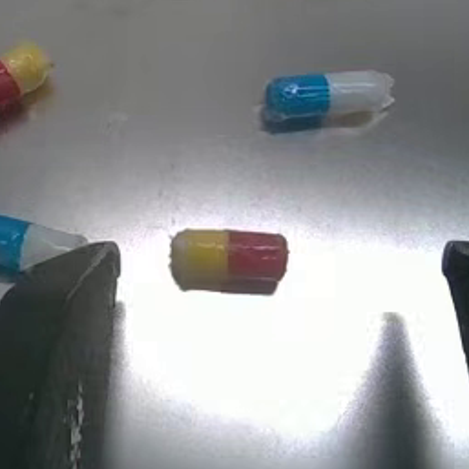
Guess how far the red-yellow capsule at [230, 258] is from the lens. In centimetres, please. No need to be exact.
11

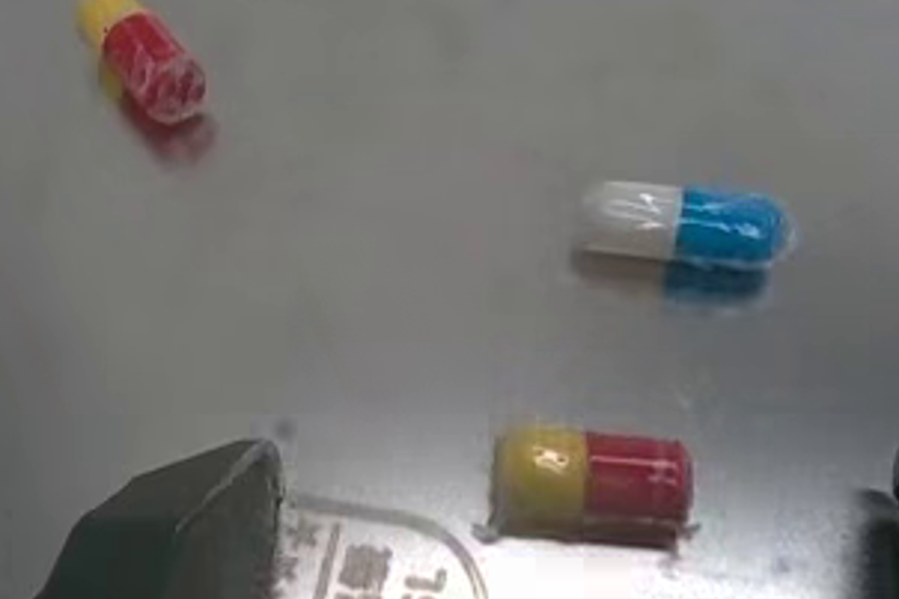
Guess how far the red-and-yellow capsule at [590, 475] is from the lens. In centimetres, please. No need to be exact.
10

